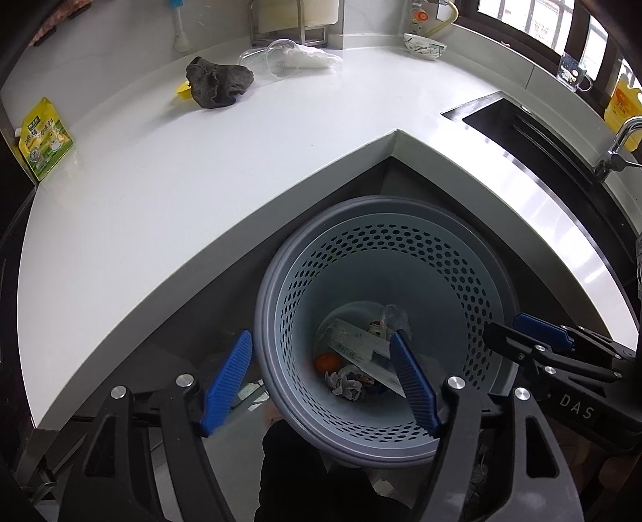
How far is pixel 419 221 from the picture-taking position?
0.864ft

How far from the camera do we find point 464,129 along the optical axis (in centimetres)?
23.1

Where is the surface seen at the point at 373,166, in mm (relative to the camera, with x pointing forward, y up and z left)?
(251, 113, -58)

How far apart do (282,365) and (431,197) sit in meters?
0.237

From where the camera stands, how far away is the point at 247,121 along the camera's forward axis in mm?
221

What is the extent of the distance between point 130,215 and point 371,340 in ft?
1.218

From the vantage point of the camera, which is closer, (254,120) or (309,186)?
(309,186)

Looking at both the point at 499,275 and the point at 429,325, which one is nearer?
the point at 499,275

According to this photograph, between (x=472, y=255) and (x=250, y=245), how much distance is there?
9.37 inches

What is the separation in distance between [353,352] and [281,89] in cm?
41.9

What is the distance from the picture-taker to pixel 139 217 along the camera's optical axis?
161mm

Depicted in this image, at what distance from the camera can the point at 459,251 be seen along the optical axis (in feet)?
0.855

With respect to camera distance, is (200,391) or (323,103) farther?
(323,103)

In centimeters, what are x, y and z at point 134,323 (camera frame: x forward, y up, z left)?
(13.2, -3.8, 13.0)

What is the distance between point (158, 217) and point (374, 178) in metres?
0.228

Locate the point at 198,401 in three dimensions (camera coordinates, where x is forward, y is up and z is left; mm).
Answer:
(65, -44, 41)

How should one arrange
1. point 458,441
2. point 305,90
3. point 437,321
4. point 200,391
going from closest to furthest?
point 458,441 → point 200,391 → point 305,90 → point 437,321

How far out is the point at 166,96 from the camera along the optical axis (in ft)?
0.988

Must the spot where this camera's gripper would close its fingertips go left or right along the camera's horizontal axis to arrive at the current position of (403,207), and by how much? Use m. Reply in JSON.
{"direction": "right", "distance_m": 0.090}

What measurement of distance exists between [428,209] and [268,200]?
17.5cm

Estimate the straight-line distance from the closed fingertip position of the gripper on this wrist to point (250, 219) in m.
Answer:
0.090

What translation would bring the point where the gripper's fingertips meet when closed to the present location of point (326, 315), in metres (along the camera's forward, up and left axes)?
(0.305, -0.049, -0.011)

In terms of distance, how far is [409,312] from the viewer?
40.4cm

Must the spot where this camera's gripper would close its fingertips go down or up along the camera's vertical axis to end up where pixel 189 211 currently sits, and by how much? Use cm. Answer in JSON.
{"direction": "up", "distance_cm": 7.8}

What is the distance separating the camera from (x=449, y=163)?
0.198 m

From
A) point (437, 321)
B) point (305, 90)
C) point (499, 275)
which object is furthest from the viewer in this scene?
point (437, 321)

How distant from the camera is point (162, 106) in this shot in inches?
10.84
